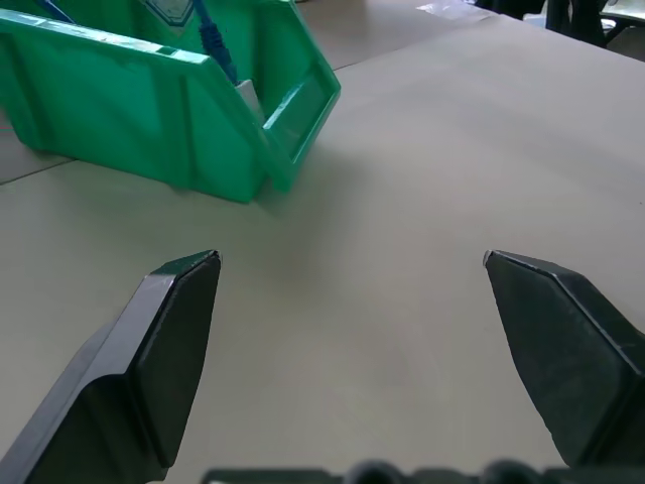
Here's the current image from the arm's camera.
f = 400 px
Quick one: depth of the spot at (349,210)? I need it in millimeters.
About 235 mm.

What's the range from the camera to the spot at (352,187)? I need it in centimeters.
About 25.2 cm.

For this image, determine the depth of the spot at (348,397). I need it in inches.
About 6.1 in.

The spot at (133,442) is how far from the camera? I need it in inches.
About 2.5 in.

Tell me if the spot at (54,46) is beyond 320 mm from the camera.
No.

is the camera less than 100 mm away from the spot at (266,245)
No.

